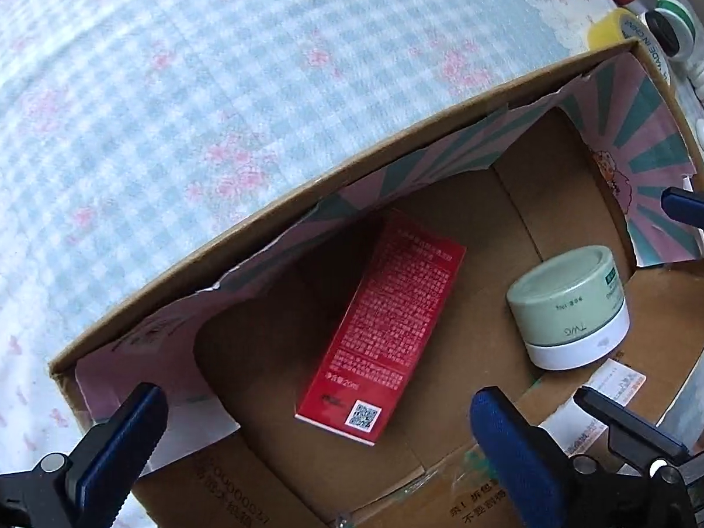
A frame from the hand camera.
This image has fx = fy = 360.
In image terms, the vertical direction the bed cover at pixel (114, 94) must move to reach the red carton at pixel (354, 392) is down.
With respect to the bed cover at pixel (114, 94), the cardboard box at pixel (253, 503) is positioned to the right in the frame.
To place the bed cover at pixel (114, 94) at the red carton at pixel (354, 392), the robot would have to move it horizontally to the right in the image.
